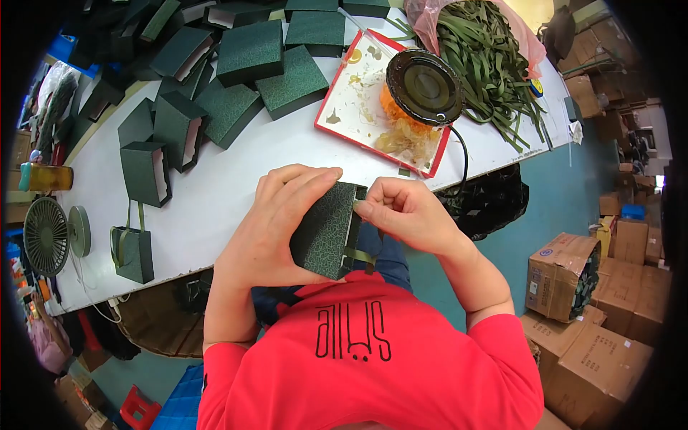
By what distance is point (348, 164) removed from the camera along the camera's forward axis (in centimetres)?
31.2

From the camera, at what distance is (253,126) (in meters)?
0.289

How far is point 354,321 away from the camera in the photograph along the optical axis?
9.38 inches

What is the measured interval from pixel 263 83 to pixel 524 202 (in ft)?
3.215

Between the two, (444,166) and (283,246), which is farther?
(444,166)

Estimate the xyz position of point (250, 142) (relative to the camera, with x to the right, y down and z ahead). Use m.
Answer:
(-0.136, -0.108, 0.290)

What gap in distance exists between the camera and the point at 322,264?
21.0 centimetres

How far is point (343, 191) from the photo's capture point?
20.0cm

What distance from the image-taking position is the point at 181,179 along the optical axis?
0.280m

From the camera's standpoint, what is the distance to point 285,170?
0.690ft

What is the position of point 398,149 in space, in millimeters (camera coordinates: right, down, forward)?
(79, -95, 299)

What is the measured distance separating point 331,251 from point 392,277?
0.280 m

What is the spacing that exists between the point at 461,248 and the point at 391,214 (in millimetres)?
94

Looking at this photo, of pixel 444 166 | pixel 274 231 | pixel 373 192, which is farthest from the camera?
pixel 444 166

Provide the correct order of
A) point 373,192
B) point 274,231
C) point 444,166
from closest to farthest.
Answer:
point 274,231 < point 373,192 < point 444,166

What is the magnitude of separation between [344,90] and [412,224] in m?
0.223

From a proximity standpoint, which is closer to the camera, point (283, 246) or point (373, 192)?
point (283, 246)

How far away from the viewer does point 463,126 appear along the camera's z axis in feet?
1.083

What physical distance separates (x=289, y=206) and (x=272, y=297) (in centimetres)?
31.9

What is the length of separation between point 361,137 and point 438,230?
0.176 m

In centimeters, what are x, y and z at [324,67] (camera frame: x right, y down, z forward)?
(-3.0, -23.8, 29.3)

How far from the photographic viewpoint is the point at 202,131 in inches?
9.72
